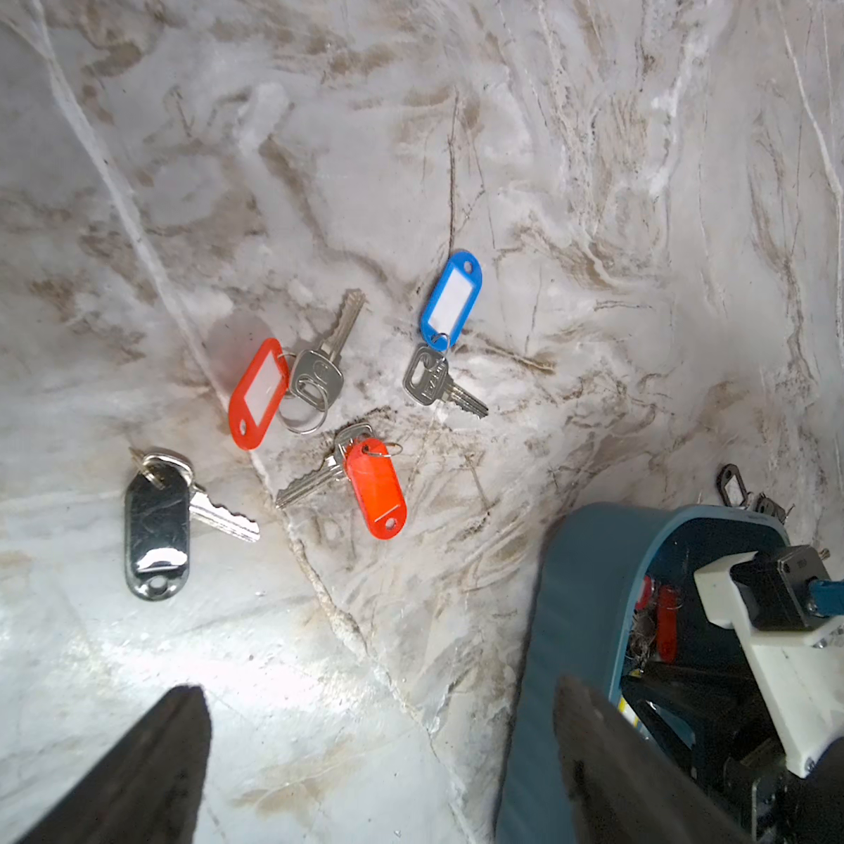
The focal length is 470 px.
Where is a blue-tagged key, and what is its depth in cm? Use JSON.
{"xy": [463, 279], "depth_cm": 22.7}
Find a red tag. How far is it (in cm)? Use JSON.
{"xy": [257, 397], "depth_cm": 17.0}
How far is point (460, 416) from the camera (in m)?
0.24
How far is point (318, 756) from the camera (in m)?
0.22
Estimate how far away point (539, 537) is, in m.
0.27
